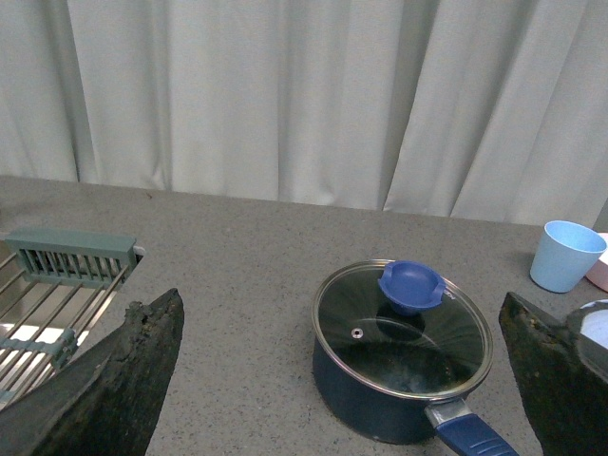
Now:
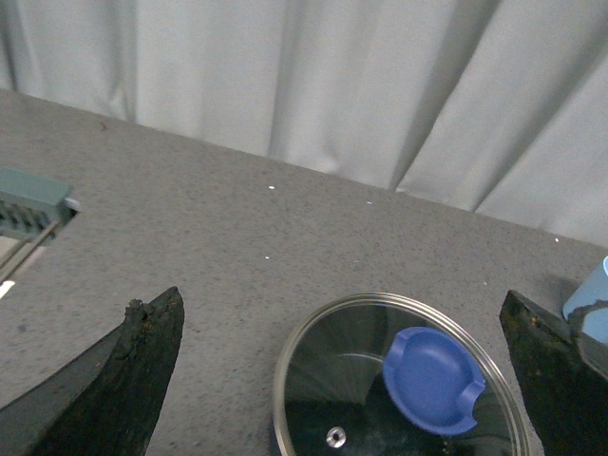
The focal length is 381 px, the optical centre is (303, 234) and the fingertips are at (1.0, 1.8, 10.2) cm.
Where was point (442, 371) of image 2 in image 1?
[418, 283]
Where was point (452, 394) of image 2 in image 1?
[427, 293]
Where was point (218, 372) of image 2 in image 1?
[269, 342]
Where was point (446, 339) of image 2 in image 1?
[418, 265]
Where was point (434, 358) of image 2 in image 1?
[412, 277]
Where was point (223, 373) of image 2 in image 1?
[273, 342]
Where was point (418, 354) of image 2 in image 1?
[402, 276]
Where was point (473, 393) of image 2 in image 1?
[440, 290]
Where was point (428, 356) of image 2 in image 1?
[408, 276]
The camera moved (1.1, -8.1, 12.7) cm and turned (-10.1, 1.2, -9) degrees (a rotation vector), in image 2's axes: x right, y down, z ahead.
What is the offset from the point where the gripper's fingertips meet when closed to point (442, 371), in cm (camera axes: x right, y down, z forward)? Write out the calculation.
In image 1: (418, 283)
Lens distortion: small
Corrected for the turn = (418, 283) rotated by (10.1, -1.2, 9) degrees = (404, 232)
Disparity in y = 232 - 371 = -139 px
Pixels from centre = 232 - 234 = -2 px
Depth = (focal length * move down - pixels from centre * move ahead) / disparity = (381 * (-8.1) - (-2) * 12.7) / (-139) = (-3086.1 - (-25.4)) / (-139) = -3060.7 / (-139) = 22.0 cm
Right of the camera = (x - centre x) * depth / focal length = (442 - 303) * 22.0 / 381 = 8.0 cm
Down from the camera = (y - centre y) * depth / focal length = (371 - 234) * 22.0 / 381 = 7.9 cm
From the fingertips = (right, down, depth) - fingertips = (8.0, 7.9, 22.0) - (1.0, 1.8, 10.2) = (7.0, 6.1, 11.8) cm
Is that point where the fingertips would close? no
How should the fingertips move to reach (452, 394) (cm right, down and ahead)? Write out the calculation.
In image 1: (427, 293)
Lens distortion: small
Corrected for the turn = (427, 293) rotated by (10.1, -1.2, 9) degrees = (411, 243)
Disparity in y = 243 - 394 = -151 px
Pixels from centre = 243 - 234 = 9 px
Depth = (focal length * move down - pixels from centre * move ahead) / disparity = (381 * (-8.1) - 9 * 12.7) / (-151) = (-3086.1 - 114.3) / (-151) = -3200.4 / (-151) = 21.2 cm
Right of the camera = (x - centre x) * depth / focal length = (452 - 303) * 21.2 / 381 = 8.3 cm
Down from the camera = (y - centre y) * depth / focal length = (394 - 234) * 21.2 / 381 = 8.9 cm
From the fingertips = (right, down, depth) - fingertips = (8.3, 8.9, 21.2) - (1.0, 1.8, 10.2) = (7.3, 7.1, 11.0) cm
Is that point where the fingertips would close? no
